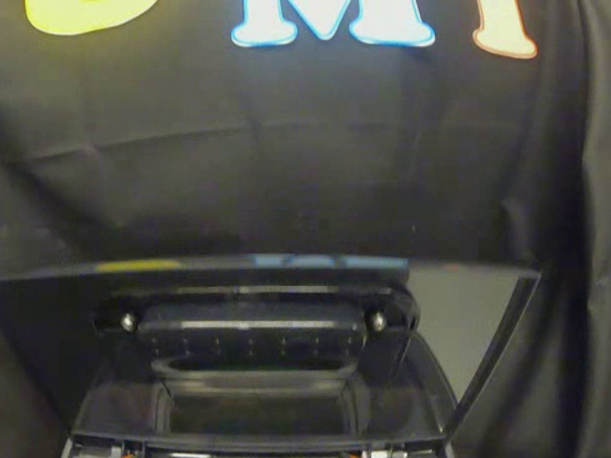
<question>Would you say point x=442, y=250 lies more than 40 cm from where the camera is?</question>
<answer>yes</answer>
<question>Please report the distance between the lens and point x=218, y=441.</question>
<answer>31.1 cm</answer>
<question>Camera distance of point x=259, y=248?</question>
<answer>85.5 cm</answer>
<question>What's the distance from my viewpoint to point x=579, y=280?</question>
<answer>74.4 cm</answer>
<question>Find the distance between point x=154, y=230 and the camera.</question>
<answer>81.2 cm</answer>
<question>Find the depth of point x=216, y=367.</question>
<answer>26.1 cm</answer>
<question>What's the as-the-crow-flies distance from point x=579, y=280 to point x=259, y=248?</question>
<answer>70.7 cm</answer>
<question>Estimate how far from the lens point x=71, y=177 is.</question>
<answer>74.3 cm</answer>
